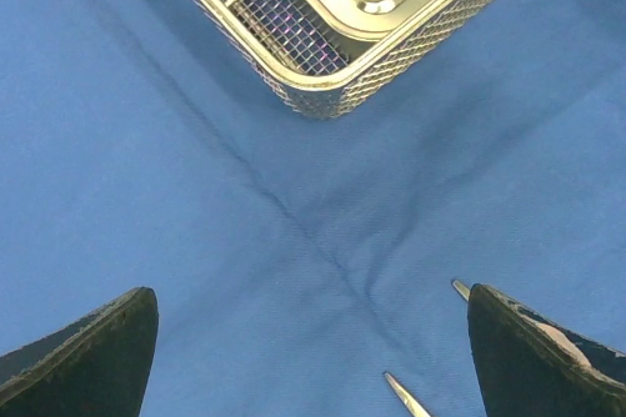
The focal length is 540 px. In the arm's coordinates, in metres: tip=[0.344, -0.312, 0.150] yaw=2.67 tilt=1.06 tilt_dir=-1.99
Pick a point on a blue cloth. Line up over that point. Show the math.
Blue cloth: pixel (45, 155)
Spot straight below the gripper: (337, 313)
Gap right in the picture ~ -0.163 m
Gap up in the picture ~ 0.088 m
Picture right, in the arm's axes = (cos(yaw), sin(yaw)) = (cos(2.67), sin(2.67)) = (-0.891, 0.454)
Picture up, in the arm's axes = (-sin(yaw), cos(yaw)) = (-0.454, -0.891)
Move = gap right * picture right + gap up * picture up = -0.163 * (-0.891, 0.454) + 0.088 * (-0.454, -0.891) = (0.105, -0.152) m
New position = tip + move = (0.344, -0.312) + (0.105, -0.152) = (0.449, -0.464) m
Length of the move = sqrt(0.105**2 + (-0.152)**2) = 0.185 m
Already lined up (within 0.02 m)? 0.185 >= 0.02, so no
